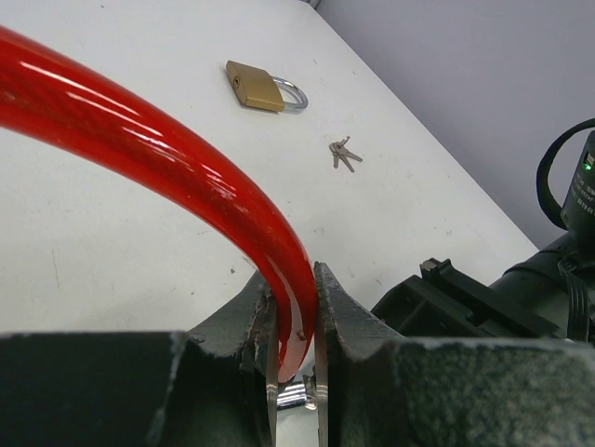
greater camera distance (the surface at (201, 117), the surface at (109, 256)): The surface at (201, 117)
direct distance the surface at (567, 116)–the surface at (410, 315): 51.6 cm
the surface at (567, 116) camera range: 54.5 cm
